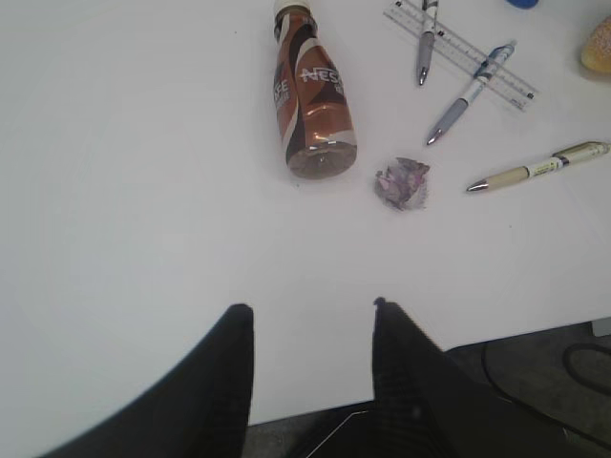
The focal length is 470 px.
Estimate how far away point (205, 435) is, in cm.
7.0
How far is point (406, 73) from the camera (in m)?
0.44
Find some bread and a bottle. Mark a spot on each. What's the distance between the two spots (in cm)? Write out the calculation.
Bread: pixel (597, 50), depth ≈ 42.6 cm
Bottle: pixel (315, 123), depth ≈ 34.4 cm
Difference in the image plane ≈ 26.7 cm
Depth difference = 42.6 - 34.4 = 8.2 cm
Straight-line distance = sqrt(difference in the image plane^2 + depth difference^2) = sqrt(26.7^2 + 8.2^2) = 27.9 cm
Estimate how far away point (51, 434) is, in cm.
31.4
